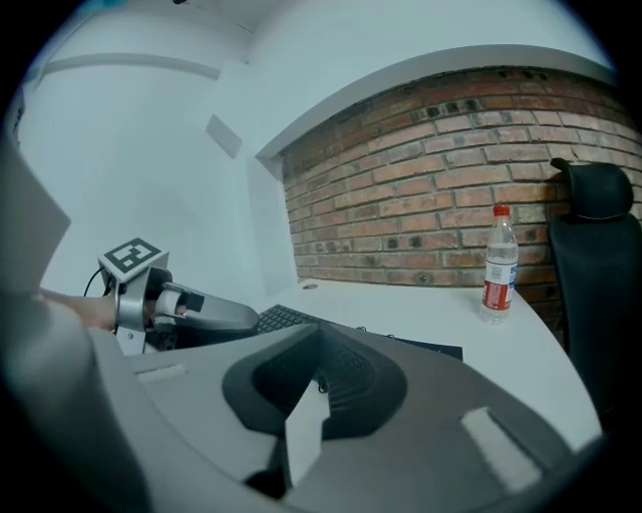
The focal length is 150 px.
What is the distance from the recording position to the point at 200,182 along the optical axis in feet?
2.071

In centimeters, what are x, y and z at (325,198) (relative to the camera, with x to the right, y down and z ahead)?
(1.7, -25.2, 66.9)

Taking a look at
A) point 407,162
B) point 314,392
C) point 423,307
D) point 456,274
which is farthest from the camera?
point 407,162

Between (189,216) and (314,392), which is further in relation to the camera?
(189,216)

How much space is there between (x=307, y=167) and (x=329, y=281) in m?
0.575

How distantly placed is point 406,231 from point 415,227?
3.4 centimetres

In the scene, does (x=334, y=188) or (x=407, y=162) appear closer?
(x=407, y=162)

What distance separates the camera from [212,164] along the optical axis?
0.667 metres

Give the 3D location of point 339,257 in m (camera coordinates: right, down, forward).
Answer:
(0.079, 0.013, 0.672)

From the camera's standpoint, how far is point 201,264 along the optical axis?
25.31 inches

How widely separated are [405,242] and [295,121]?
651 millimetres

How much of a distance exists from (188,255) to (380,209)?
88.7cm

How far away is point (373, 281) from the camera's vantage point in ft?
1.927

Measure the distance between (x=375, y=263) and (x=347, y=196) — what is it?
0.958 feet

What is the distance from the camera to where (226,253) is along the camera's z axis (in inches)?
28.80

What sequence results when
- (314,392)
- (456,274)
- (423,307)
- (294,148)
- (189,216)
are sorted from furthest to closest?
(294,148) > (189,216) > (456,274) > (423,307) > (314,392)

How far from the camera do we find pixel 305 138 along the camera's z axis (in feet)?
2.214

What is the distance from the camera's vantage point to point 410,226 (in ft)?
1.546

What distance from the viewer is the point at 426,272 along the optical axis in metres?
0.458

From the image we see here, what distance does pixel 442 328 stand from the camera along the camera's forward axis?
259 millimetres

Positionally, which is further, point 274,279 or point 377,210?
point 274,279

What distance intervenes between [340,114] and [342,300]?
0.784m

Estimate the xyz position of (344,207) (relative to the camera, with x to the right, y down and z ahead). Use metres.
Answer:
(0.095, -0.194, 0.617)
